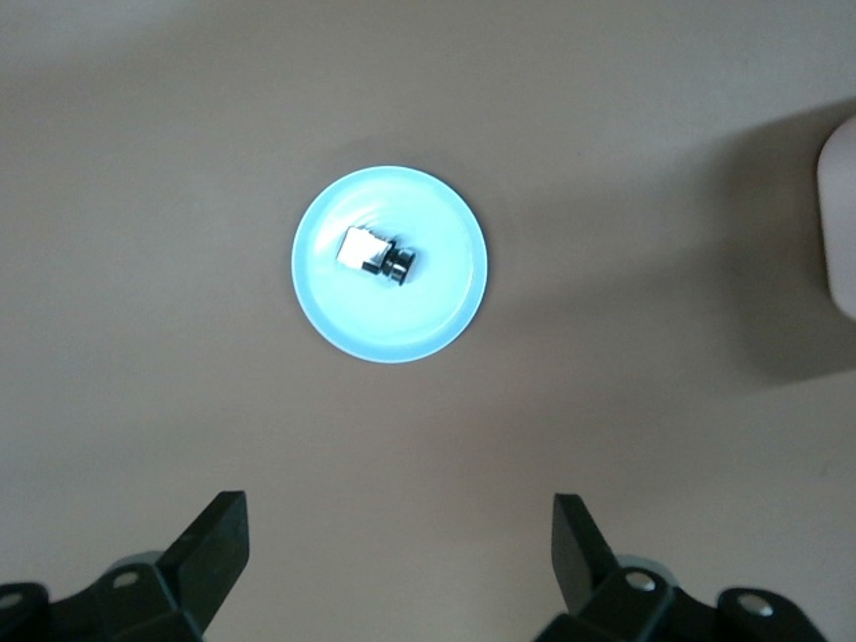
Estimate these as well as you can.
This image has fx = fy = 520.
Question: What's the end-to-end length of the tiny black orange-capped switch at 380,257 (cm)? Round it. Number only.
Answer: 7

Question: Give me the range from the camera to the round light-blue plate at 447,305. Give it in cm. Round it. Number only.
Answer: 51

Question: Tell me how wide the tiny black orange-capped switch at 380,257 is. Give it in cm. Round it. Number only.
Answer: 3

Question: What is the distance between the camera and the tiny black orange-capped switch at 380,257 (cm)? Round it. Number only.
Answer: 49

